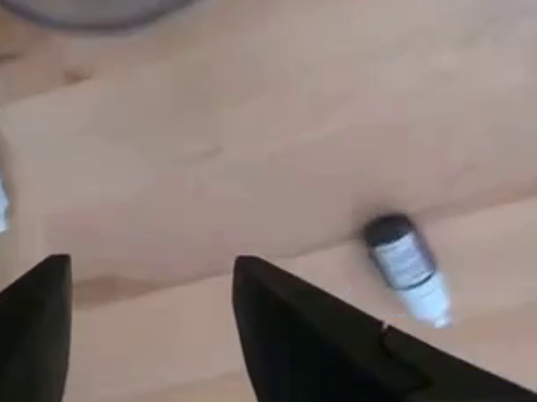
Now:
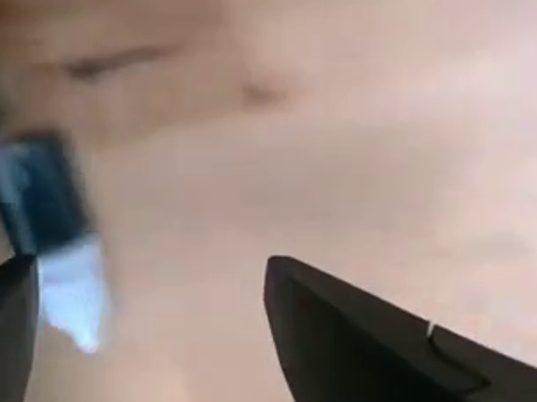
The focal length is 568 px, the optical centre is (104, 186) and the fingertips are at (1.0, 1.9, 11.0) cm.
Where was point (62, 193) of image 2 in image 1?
out of view
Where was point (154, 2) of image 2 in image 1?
[9, 29]
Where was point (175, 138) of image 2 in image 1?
[31, 101]
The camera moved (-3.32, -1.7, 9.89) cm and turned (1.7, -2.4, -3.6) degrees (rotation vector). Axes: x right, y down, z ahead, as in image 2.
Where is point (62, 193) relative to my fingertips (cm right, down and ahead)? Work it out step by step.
Same point in image 1: out of view, so can't triangulate
Depth ≈ 11.9 cm
Right of the camera = (x − centre x) × depth ÷ focal length = (62 − 104) × 11.9 ÷ 568 = -0.9 cm
Down from the camera = (y − centre y) × depth ÷ focal length = (193 − 186) × 11.9 ÷ 568 = 0.1 cm
From the fingertips = (right, down, depth) − fingertips = (-0.9, 0.1, 11.9) − (1.0, 1.9, 11.0) = (-1.9, -1.8, 0.9) cm
Would closing now pinch that exact spot? maybe
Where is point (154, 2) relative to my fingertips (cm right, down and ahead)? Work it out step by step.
Same point in image 1: (9, 29)
Lens distortion: small
With the camera's turn undone = (9, 29) rotated by (-1.7, 2.4, 3.6) degrees = (43, 43)
Disparity in x = 43 − 154 = -111 px
Pixels from centre = 43 − 104 = -61 px
Depth = (focal length × move right − pixels from centre × move ahead) ÷ disparity = (568 × (-3.32) − (-61) × 9.89) ÷ (-111) = (-1885.76 − (-603.29)) ÷ (-111) = -1282.47 ÷ (-111) = 11.6 cm
Right of the camera = (x − centre x) × depth ÷ focal length = (154 − 104) × 11.6 ÷ 568 = 1.0 cm
Down from the camera = (y − centre y) × depth ÷ focal length = (2 − 186) × 11.6 ÷ 568 = -3.8 cm
From the fingertips = (right, down, depth) − fingertips = (1.0, -3.8, 11.6) − (1.0, 1.9, 11.0) = (0.0, -5.7, 0.6) cm
Would closing now pinch that exact spot? no
